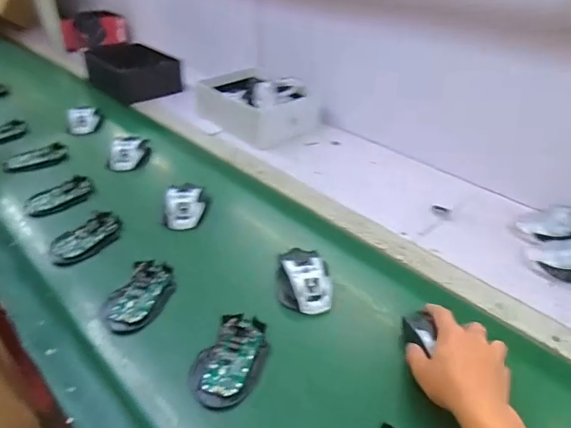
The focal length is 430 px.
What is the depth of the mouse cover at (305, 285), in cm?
59.2
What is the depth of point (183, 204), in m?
0.706
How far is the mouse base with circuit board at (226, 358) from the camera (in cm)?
50.0
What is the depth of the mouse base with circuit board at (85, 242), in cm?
66.3
